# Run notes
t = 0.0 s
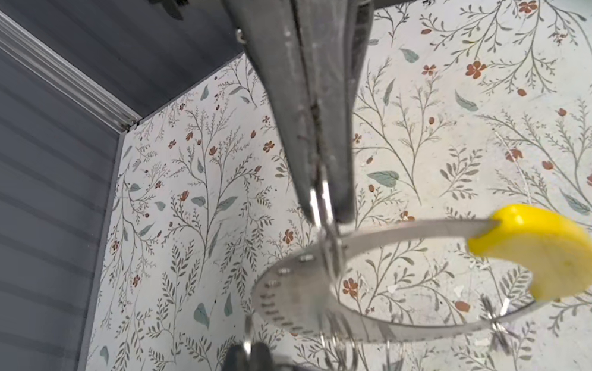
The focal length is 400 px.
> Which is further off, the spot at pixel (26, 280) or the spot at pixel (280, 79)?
the spot at pixel (26, 280)
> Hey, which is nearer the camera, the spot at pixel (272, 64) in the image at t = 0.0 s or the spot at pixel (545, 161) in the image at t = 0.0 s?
the spot at pixel (272, 64) in the image at t = 0.0 s
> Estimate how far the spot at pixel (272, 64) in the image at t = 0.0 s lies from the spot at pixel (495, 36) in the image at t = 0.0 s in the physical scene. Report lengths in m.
about 0.416 metres
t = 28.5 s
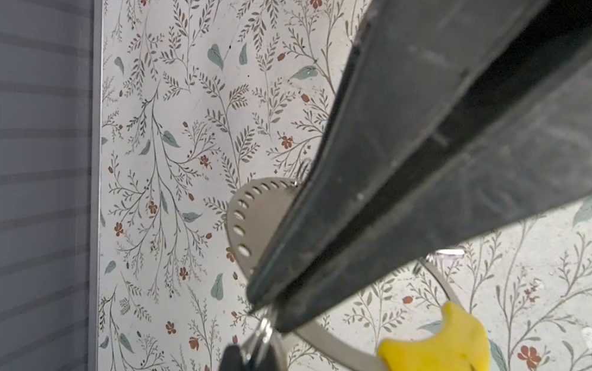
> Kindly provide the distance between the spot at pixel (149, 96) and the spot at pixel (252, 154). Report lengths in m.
about 0.174 metres
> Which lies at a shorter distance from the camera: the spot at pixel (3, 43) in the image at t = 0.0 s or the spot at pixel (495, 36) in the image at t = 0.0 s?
the spot at pixel (495, 36) in the image at t = 0.0 s
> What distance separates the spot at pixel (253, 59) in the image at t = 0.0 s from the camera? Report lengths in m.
about 0.084 metres
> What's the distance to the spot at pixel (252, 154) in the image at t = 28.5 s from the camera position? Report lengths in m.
about 0.446 metres
